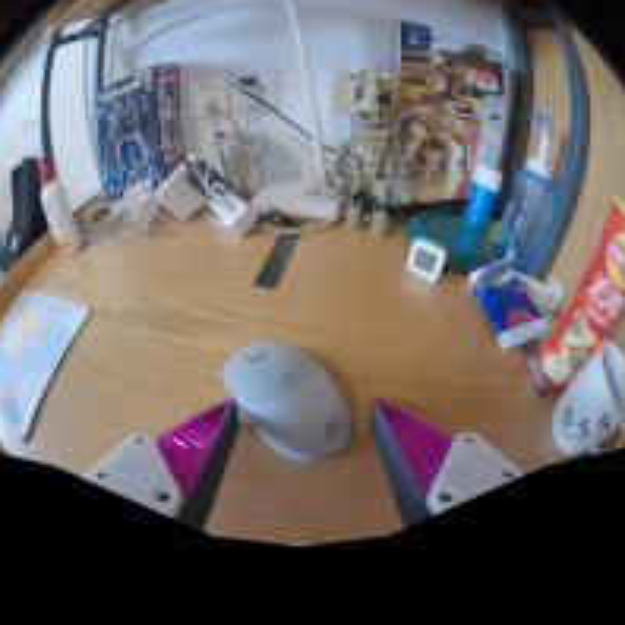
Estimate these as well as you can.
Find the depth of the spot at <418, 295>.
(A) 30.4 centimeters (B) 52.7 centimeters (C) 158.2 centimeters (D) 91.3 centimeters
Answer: (A) 30.4 centimeters
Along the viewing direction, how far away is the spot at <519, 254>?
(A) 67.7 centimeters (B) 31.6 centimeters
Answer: (B) 31.6 centimeters
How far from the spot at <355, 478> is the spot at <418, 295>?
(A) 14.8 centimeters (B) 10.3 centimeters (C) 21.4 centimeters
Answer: (C) 21.4 centimeters
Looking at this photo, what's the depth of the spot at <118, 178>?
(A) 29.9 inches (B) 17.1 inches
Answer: (B) 17.1 inches
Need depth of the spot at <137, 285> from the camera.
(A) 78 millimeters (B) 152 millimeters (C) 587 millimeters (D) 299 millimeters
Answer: (D) 299 millimeters
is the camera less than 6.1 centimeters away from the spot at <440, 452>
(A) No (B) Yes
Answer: (A) No
